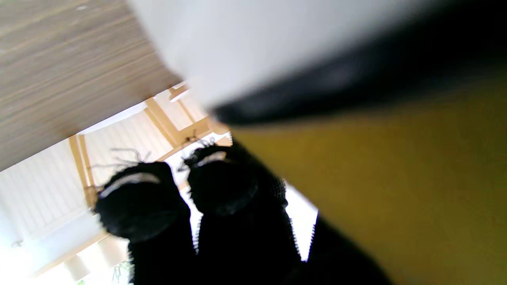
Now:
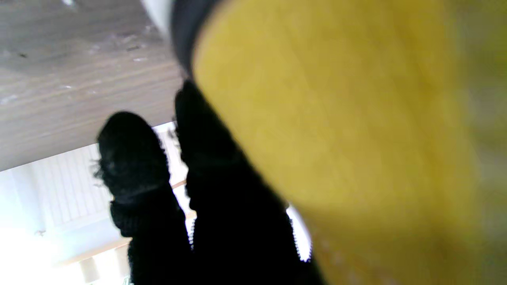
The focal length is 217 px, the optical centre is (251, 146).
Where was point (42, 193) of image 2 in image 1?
[9, 204]
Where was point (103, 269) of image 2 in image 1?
[91, 264]
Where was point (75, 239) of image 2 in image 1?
[55, 241]
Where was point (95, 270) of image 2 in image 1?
[83, 266]
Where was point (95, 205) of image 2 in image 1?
[67, 204]
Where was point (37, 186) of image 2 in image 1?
[2, 198]
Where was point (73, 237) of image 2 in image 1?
[52, 240]
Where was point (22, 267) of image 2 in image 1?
[7, 280]
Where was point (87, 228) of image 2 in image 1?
[65, 228]
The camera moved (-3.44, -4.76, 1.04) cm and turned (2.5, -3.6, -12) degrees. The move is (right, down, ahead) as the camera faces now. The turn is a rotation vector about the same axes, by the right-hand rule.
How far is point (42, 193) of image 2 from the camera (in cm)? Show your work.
Same point in image 1: (9, 204)
Lens distortion: too large to triangulate
Depth ≈ 34.1 cm
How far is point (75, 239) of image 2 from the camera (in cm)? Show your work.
Same point in image 1: (55, 241)
Lens distortion: small
With the camera's turn undone = (55, 241) rotated by (-2.5, 3.6, 12) degrees = (60, 207)
Shift in y = 207 − 239 = -32 px
Pixels from centre = 207 − 146 = 61 px
Depth = (focal length × move down − pixels from centre × move ahead) / shift = (217 × (-4.76) − 61 × 1.04) / (-32) = (-1032.92 − 63.44) / (-32) = -1096.36 / (-32) = 34.3 cm
